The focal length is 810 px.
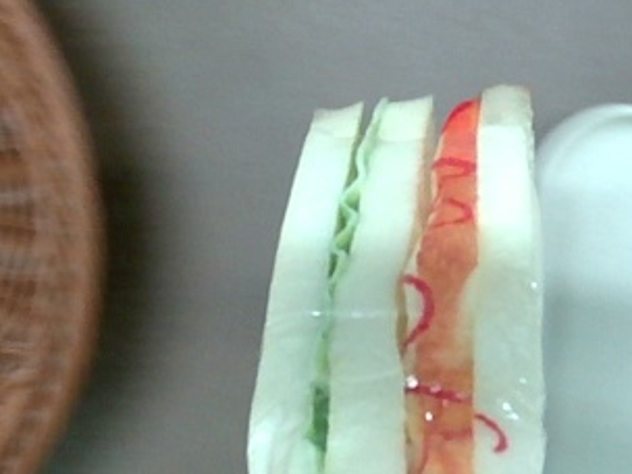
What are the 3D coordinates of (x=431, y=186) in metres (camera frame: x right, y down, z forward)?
(0.022, -0.010, 0.155)

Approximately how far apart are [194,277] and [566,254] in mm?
148

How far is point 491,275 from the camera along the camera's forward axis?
0.446 ft

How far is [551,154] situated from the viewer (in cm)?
29.4

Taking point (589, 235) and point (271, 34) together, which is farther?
point (271, 34)

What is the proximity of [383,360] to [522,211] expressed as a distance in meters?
0.040

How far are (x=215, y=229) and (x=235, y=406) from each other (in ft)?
0.239

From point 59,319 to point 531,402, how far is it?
7.93 inches

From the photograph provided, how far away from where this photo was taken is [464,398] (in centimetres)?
12.3

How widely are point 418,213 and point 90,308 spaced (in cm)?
17.0

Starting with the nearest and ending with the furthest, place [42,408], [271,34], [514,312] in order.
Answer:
[514,312], [42,408], [271,34]

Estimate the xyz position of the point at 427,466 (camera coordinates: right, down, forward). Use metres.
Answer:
(0.016, 0.034, 0.116)

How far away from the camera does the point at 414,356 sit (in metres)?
0.127

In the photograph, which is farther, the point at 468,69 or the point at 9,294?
the point at 9,294

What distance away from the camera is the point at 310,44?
31.5 cm

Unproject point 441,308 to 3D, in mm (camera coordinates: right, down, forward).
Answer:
(21, 12, 133)

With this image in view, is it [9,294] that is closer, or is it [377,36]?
[377,36]

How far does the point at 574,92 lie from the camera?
294mm

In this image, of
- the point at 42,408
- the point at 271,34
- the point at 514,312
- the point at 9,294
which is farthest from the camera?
the point at 9,294

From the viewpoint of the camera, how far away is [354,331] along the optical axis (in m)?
0.132

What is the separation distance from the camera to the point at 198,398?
341 mm

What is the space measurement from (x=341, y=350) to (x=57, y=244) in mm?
178

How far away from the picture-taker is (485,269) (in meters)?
0.137
